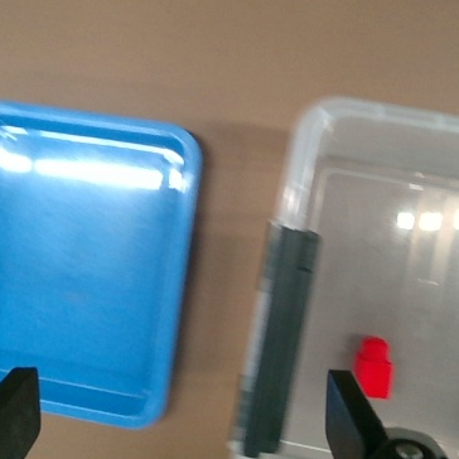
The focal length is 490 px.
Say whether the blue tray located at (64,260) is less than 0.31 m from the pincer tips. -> No
